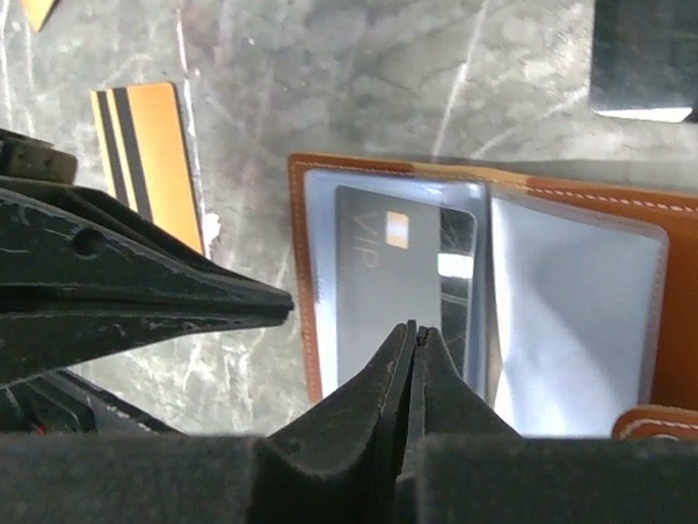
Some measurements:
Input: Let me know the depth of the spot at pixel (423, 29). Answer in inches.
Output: About 6.9 inches.
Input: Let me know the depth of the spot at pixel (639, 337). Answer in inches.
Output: About 5.3 inches.
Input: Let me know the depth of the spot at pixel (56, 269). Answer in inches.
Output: About 6.0 inches.
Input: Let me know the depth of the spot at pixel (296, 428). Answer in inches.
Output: About 3.3 inches.
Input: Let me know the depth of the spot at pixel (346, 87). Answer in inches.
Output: About 7.9 inches.
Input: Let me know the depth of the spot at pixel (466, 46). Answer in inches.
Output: About 6.5 inches.
